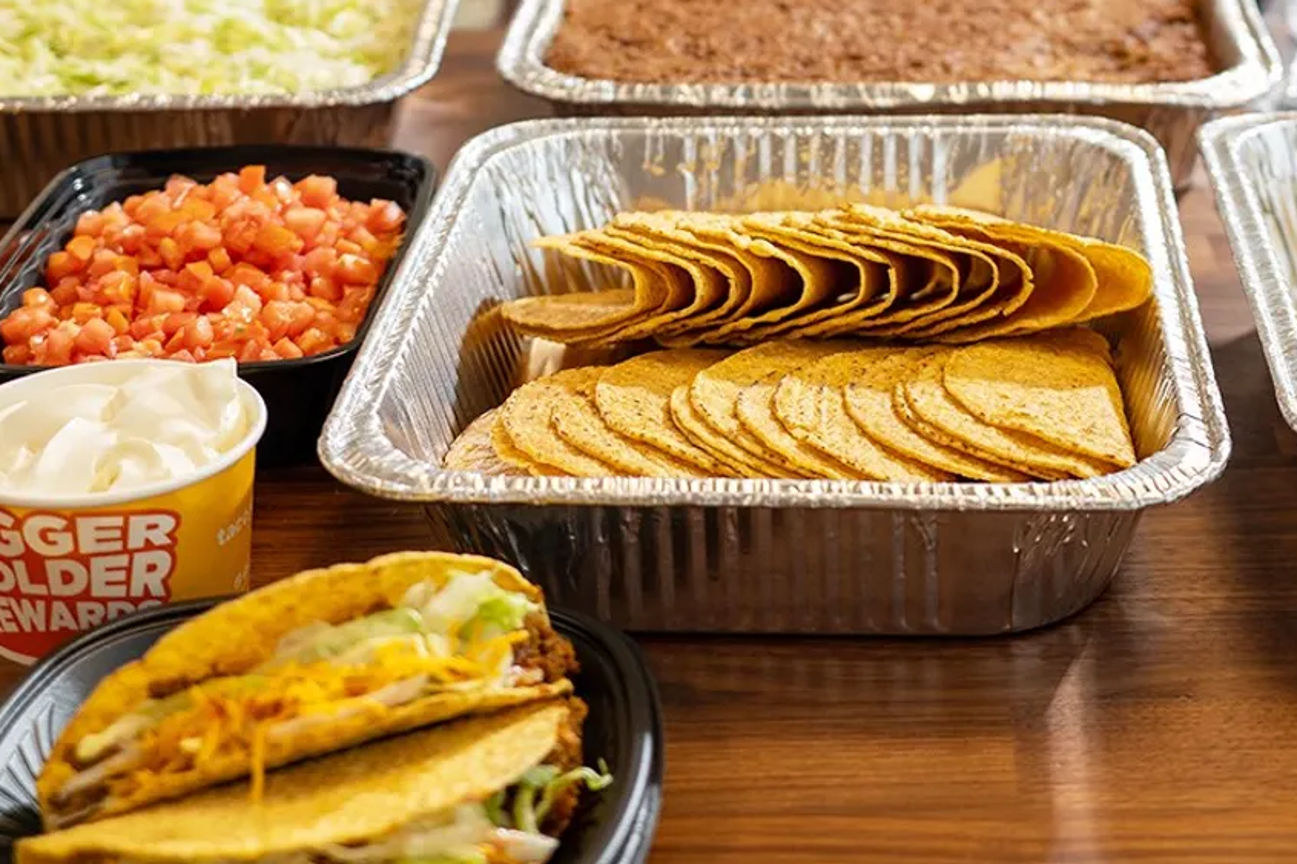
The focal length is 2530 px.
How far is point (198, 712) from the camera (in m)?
0.676
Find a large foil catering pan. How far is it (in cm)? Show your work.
Position in the image: (774, 522)
Endpoints: (355, 367), (1216, 396)
Apparent size = √((1216 − 355)² + (396 − 367)²) = 861 px
Real size ≈ 27.2 cm
Distance = focal length × real size / apparent size = 2530 × 27.2 / 861 = 79.9 cm
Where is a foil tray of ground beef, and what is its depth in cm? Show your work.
Position in the image: (897, 22)
Endpoints: (514, 22), (1267, 32)
Apparent size = √((1267 − 514)² + (32 − 22)²) = 753 px
Real size ≈ 34.5 cm
Distance = focal length × real size / apparent size = 2530 × 34.5 / 753 = 115.9 cm
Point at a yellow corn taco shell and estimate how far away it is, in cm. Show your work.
Position in the image: (254, 646)
Endpoints: (43, 765), (541, 599)
Apparent size = √((541 − 43)² + (765 − 599)²) = 525 px
Real size ≈ 14.2 cm
Distance = focal length × real size / apparent size = 2530 × 14.2 / 525 = 68.4 cm
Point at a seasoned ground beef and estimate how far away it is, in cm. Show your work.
Position in the image: (878, 17)
Endpoints: (568, 17), (1197, 22)
Apparent size = √((1197 − 568)² + (22 − 17)²) = 629 px
Real size ≈ 29.1 cm
Distance = focal length × real size / apparent size = 2530 × 29.1 / 629 = 117.0 cm
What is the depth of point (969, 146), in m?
0.981
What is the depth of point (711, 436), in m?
0.798
